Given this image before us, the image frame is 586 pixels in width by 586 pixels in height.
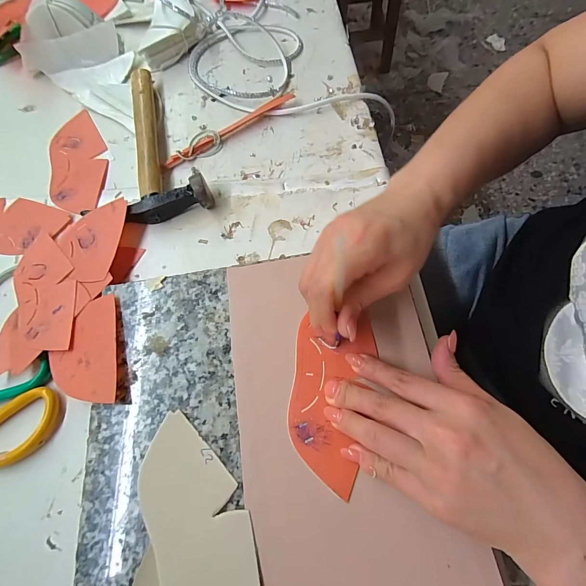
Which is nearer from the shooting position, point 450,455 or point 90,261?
point 450,455

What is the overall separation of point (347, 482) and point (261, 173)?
12.59 inches

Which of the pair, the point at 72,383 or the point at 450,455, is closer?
the point at 450,455

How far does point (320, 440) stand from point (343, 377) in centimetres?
4.9

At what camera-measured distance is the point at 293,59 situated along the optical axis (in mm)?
440

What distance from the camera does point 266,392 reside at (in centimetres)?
25.4

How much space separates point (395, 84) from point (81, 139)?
1.477m

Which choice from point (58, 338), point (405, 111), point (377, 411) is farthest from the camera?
point (405, 111)

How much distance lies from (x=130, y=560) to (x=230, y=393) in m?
0.125

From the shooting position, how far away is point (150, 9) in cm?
49.6

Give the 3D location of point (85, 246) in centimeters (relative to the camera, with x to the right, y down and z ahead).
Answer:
(-21.7, -4.8, 33.2)

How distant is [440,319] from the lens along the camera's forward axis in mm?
405

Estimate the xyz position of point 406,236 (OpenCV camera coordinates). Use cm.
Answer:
(7.2, -3.6, 20.1)

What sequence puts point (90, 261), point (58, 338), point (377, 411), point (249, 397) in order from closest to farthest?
point (377, 411)
point (249, 397)
point (58, 338)
point (90, 261)

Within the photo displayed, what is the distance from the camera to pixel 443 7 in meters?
1.649

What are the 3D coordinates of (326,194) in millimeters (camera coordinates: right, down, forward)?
(36, -108, 350)

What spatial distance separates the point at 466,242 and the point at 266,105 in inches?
12.00

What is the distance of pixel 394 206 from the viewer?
0.213 meters

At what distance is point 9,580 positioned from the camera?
0.794 ft

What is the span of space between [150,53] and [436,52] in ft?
5.135

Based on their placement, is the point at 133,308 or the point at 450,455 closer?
the point at 450,455

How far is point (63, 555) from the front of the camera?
24.4 cm

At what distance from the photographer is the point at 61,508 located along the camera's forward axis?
10.11 inches
